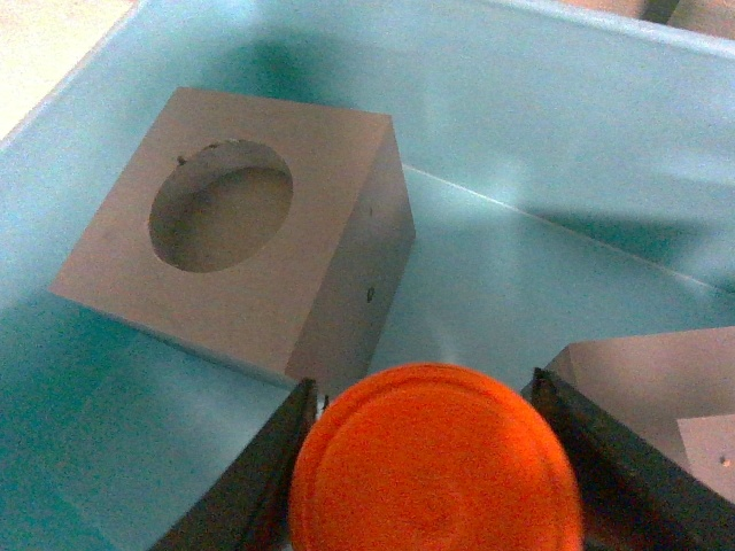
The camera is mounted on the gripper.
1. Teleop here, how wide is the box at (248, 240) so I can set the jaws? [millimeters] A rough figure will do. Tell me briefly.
Edge to edge, the box at (248, 240) spans 120 mm.
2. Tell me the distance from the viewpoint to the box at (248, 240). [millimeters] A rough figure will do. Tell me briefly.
The distance between the lens and the box at (248, 240) is 157 mm.
